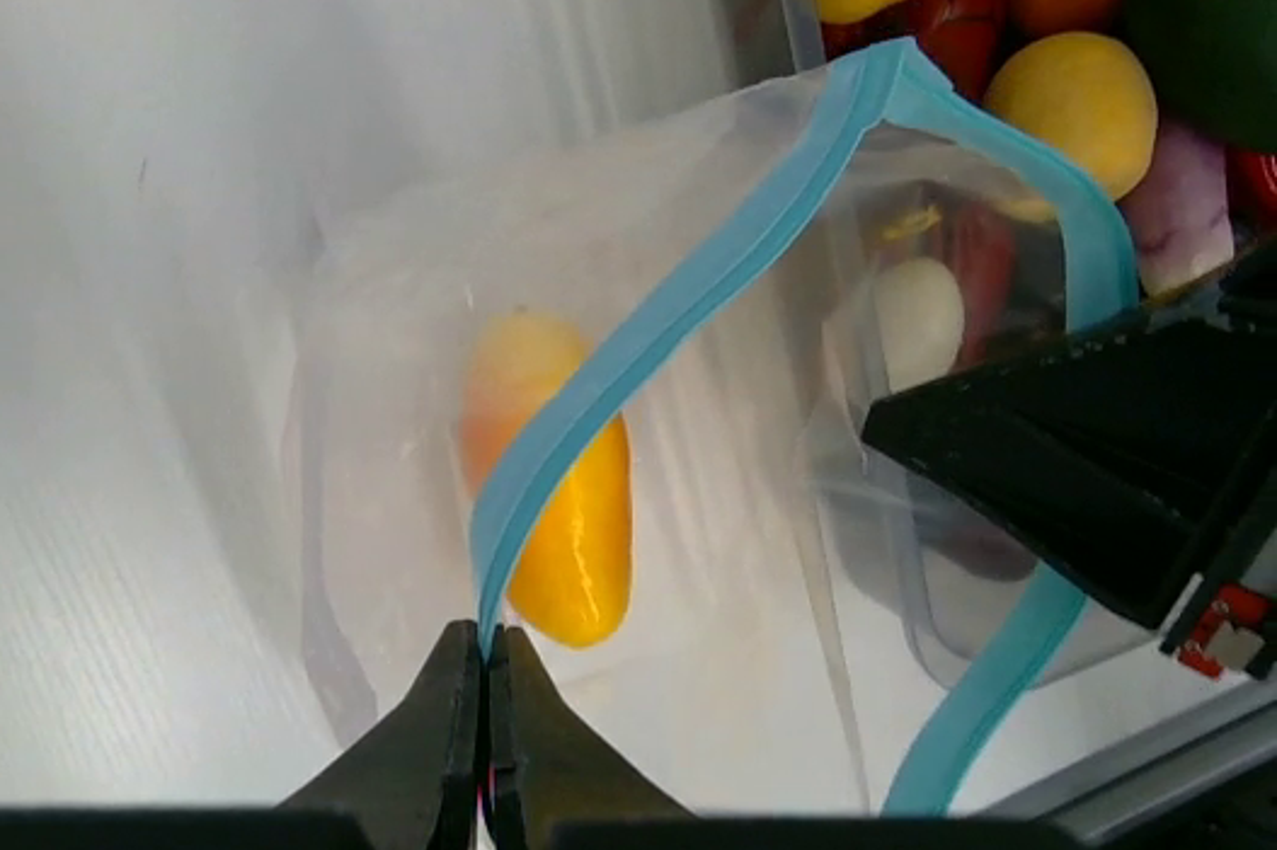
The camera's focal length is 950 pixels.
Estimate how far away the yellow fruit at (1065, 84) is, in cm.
34.0
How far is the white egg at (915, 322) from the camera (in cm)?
37.1
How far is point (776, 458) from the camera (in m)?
0.419
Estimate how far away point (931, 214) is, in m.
0.348
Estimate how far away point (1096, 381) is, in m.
0.193
